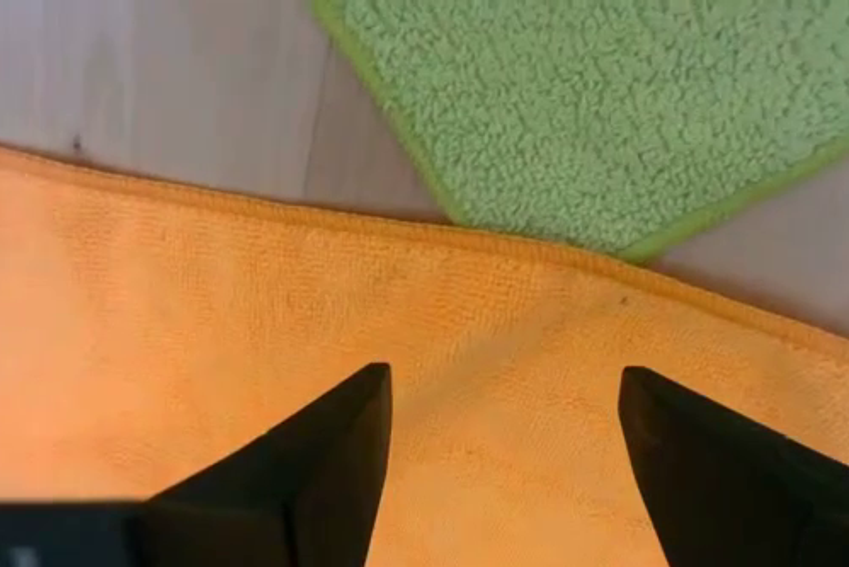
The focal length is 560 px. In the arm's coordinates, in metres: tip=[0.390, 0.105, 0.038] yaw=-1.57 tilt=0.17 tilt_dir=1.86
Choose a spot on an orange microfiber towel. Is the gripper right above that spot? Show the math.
Orange microfiber towel: pixel (148, 312)
Where the gripper would land: (527, 317)
Gap right in the picture ~ -0.114 m
Gap up in the picture ~ -0.007 m
Picture right, in the arm's axes = (cos(yaw), sin(yaw)) = (cos(-1.57), sin(-1.57)) = (0.001, -1.000)
Picture up, in the arm's axes = (-sin(yaw), cos(yaw)) = (1.000, 0.001)
Move = gap right * picture right + gap up * picture up = -0.114 * (0.001, -1.000) + (-0.007) * (1.000, 0.001) = (-0.007, 0.114) m
New position = tip + move = (0.390, 0.105) + (-0.007, 0.114) = (0.383, 0.219) m
Distance to move = sqrt((-0.007)**2 + 0.114**2) = 0.114 m
Lined up (within 0.02 m)? 0.114 >= 0.02, so no
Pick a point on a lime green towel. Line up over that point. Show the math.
Lime green towel: pixel (603, 118)
Where the gripper would land: (527, 317)
Gap right in the picture ~ 0.014 m
Gap up in the picture ~ 0.051 m
Picture right, in the arm's axes = (cos(yaw), sin(yaw)) = (cos(-1.57), sin(-1.57)) = (0.001, -1.000)
Picture up, in the arm's axes = (-sin(yaw), cos(yaw)) = (1.000, 0.001)
Move = gap right * picture right + gap up * picture up = 0.014 * (0.001, -1.000) + 0.051 * (1.000, 0.001) = (0.051, -0.014) m
New position = tip + move = (0.390, 0.105) + (0.051, -0.014) = (0.441, 0.091) m
Distance to move = sqrt(0.051**2 + (-0.014)**2) = 0.053 m
Already lined up (within 0.02 m)? 0.053 >= 0.02, so no
